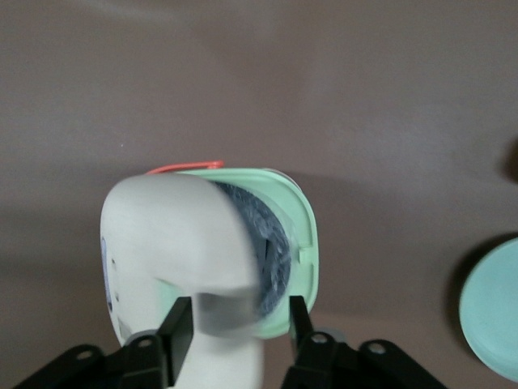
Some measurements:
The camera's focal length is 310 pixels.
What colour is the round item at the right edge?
It is light turquoise.
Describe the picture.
A black gripper is at a white and mint-green container with a dark interior on a brownish-grey surface, with a round turquoise item at the right edge.
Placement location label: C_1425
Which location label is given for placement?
The placement location label is C_1425.
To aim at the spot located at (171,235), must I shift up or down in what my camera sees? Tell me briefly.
Shift up.
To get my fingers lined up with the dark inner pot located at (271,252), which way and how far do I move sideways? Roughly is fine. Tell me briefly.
17 mm right, approximately.
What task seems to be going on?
The gripper seems to be reaching for or handling the white and green container.
